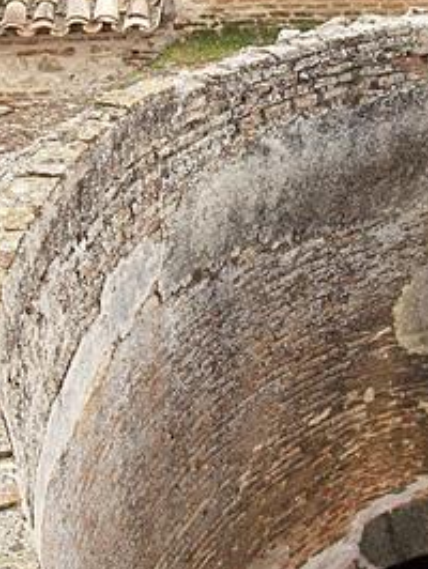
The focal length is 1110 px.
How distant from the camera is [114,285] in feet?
15.3

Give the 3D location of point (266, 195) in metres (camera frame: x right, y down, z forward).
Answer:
(0.27, -0.46, 5.66)

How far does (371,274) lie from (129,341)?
1.98 meters

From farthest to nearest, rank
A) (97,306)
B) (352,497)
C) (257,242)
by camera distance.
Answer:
(352,497), (257,242), (97,306)

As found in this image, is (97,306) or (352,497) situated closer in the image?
(97,306)

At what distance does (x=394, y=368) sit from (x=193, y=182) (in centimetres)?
212

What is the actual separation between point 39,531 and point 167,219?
1.94 metres

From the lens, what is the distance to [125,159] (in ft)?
16.0

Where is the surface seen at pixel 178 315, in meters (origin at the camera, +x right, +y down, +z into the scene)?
(-0.16, 0.14, 5.25)

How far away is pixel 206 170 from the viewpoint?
5.31 m

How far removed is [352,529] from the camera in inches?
278

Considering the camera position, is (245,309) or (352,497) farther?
(352,497)

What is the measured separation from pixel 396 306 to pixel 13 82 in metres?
3.82

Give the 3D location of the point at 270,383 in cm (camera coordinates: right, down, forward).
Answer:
(31, 53, 602)

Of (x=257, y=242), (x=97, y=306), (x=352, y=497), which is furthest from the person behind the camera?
(x=352, y=497)

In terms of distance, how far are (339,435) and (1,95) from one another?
4011 millimetres

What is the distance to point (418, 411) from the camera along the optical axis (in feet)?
22.7

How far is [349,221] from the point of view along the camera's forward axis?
607 cm

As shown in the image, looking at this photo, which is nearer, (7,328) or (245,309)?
(7,328)

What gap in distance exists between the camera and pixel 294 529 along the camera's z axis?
662cm

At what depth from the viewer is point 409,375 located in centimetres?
678

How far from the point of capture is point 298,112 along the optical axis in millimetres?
5682

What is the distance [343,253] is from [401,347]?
0.87 m
